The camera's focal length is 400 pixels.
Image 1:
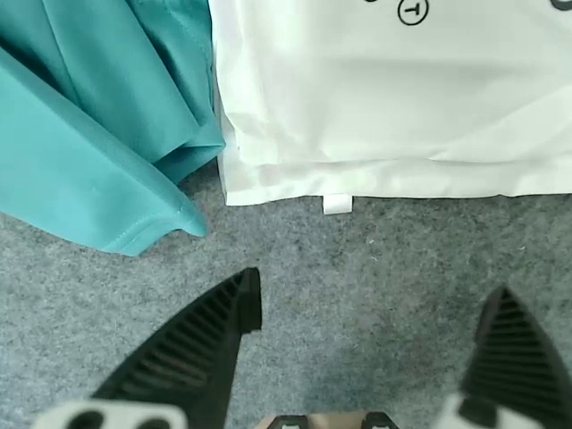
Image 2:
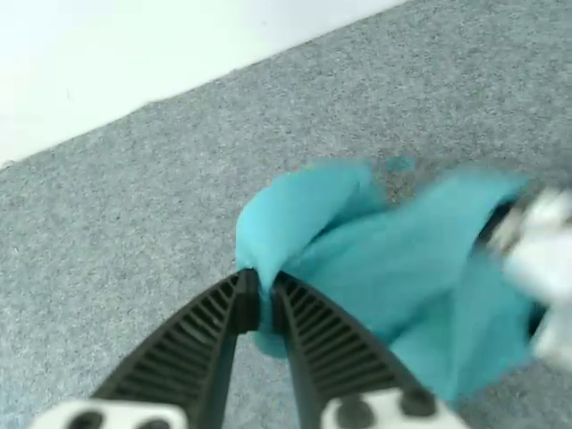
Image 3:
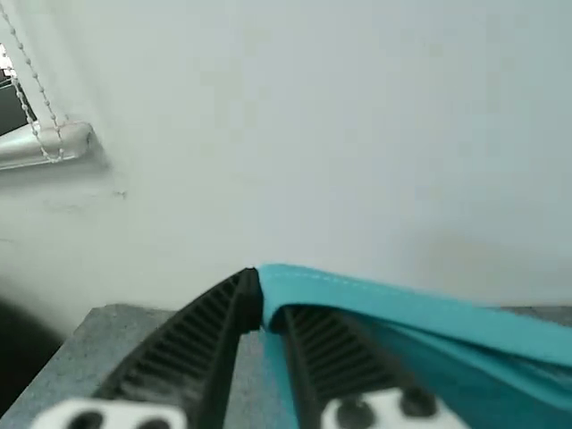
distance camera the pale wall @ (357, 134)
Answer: around 38.3 centimeters
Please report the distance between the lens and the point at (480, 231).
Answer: around 41.1 centimeters
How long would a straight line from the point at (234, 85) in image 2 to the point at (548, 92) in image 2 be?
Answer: around 31.5 centimeters
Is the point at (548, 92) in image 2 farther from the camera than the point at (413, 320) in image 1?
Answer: yes
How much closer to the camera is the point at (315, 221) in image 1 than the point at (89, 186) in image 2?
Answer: 24.5 centimeters
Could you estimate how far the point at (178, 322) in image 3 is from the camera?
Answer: around 10.2 centimeters
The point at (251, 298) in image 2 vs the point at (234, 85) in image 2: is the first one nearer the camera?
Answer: yes
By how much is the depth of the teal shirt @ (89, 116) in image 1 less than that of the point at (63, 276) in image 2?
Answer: 28.3 centimeters
